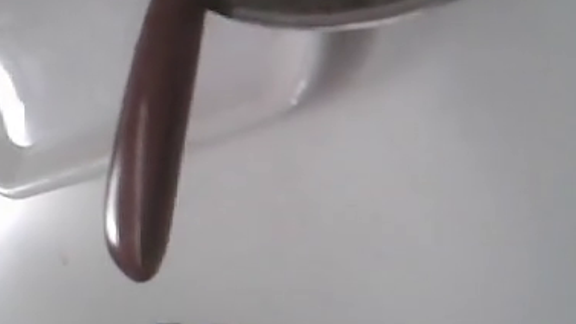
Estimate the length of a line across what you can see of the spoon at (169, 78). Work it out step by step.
True size ≈ 1.3 cm
Edges: (130, 72), (195, 82)
Size in pixels = √((195 - 130)² + (82 - 72)²) = 66 px
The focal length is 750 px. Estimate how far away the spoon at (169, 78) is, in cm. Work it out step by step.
Depth = focal length · true size / size in pixels = 750 · 1.3 / 66 = 14.8 cm
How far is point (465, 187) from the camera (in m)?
0.187
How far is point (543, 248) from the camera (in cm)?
17.8
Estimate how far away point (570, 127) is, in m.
0.168
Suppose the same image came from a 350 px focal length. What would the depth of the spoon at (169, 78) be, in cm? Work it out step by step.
Depth = focal length · true size / size in pixels = 350 · 1.3 / 66 = 6.9 cm
